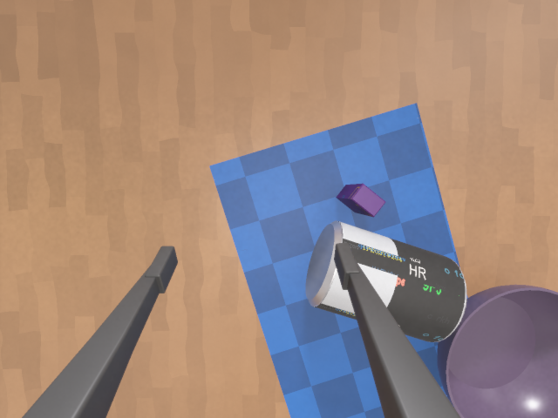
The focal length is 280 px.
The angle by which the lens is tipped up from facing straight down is 5 deg.
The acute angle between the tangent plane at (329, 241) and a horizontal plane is 90 deg.
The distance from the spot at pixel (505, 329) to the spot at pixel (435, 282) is 0.145 m.
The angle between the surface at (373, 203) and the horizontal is 0 deg.
